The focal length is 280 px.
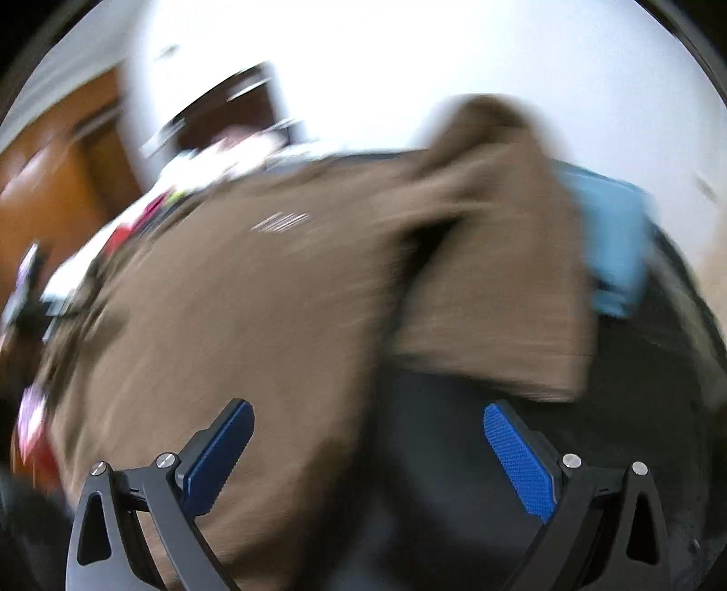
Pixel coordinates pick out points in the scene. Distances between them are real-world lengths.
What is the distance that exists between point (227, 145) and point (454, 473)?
178.3cm

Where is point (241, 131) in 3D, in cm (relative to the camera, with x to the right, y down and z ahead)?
(-70.9, -106.9, 118.9)

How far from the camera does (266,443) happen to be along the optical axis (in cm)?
14.2

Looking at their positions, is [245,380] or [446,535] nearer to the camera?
[446,535]

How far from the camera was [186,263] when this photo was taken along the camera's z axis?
29.9 centimetres

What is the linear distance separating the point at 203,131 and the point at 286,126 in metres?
1.10

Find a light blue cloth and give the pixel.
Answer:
(613, 245)

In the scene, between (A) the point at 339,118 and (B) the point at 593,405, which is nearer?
(B) the point at 593,405

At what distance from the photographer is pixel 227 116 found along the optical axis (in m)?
1.19

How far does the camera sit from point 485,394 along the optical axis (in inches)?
5.73

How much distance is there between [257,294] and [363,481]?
17.1 centimetres

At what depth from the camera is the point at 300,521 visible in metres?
0.11

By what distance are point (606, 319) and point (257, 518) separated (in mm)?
267

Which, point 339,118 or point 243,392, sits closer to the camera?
point 243,392

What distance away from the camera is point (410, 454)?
0.13m

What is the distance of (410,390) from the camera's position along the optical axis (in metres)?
0.16

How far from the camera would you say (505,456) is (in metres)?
0.08

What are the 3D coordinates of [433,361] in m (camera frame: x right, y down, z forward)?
(0.039, 0.024, 0.163)

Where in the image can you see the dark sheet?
[454,454]
